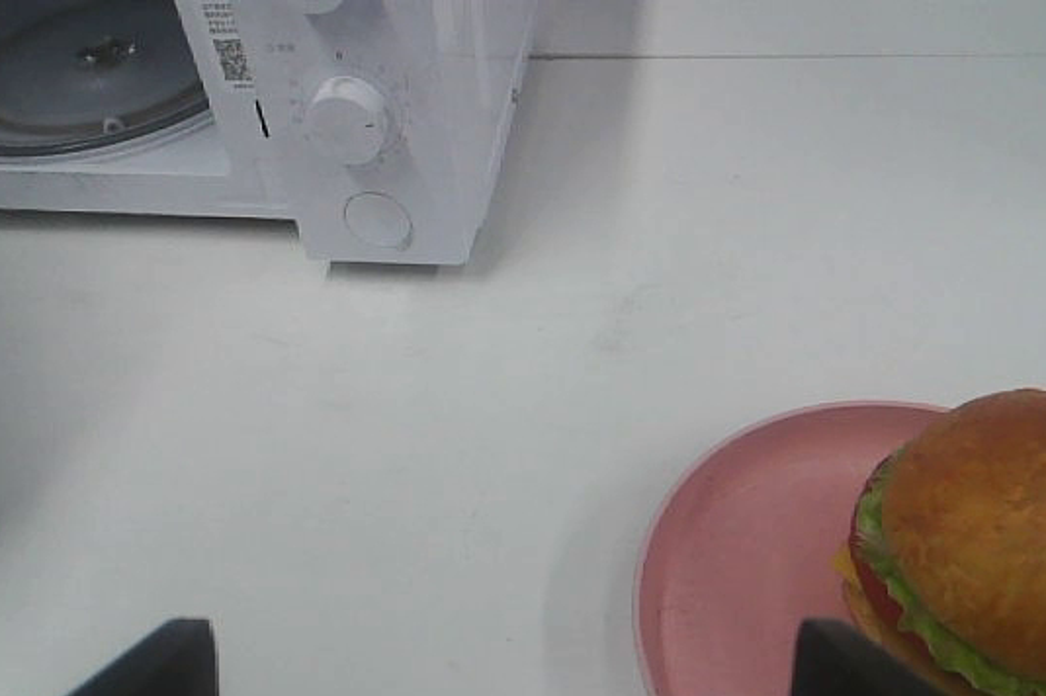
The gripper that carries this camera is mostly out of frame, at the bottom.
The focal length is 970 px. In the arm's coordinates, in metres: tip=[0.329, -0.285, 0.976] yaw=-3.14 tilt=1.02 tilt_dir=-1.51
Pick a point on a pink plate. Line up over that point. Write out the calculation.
Pink plate: pixel (740, 589)
Where the gripper would land: below the image
Offset right in the image ≈ 0.077 m
Offset up in the image ≈ 0.136 m
Image right, in the arm's axes = (cos(yaw), sin(yaw)) = (cos(-3.14), sin(-3.14)) = (-1.000, -0.002)
Image up, in the arm's axes = (-sin(yaw), cos(yaw)) = (0.002, -1.000)
Move = offset right × image right + offset up × image up = 0.077 × (-1.000, -0.002) + 0.136 × (0.002, -1.000) = (-0.077, -0.136) m
Target = tip + move = (0.329, -0.285) + (-0.077, -0.136) = (0.252, -0.421) m
Length of the move = √((-0.077)² + (-0.136)²) = 0.156 m
Lined up before moving (within 0.02 m)? 0.156 ≥ 0.02, so no
